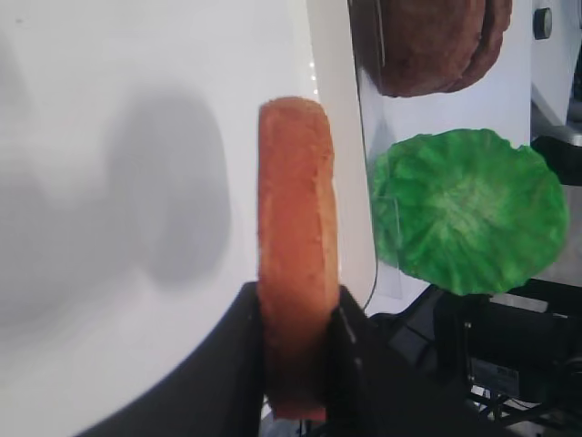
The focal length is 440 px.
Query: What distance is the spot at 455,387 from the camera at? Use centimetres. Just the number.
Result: 51.1
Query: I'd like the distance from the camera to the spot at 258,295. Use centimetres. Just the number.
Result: 9.6
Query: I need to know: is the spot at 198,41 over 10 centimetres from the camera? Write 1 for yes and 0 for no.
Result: 1
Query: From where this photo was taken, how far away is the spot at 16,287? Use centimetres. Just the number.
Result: 16.7
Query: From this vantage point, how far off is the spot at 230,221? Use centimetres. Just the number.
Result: 23.8
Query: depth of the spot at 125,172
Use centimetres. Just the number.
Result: 19.4
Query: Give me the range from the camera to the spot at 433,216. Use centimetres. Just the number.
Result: 32.4
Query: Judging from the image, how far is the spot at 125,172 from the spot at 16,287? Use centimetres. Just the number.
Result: 6.0
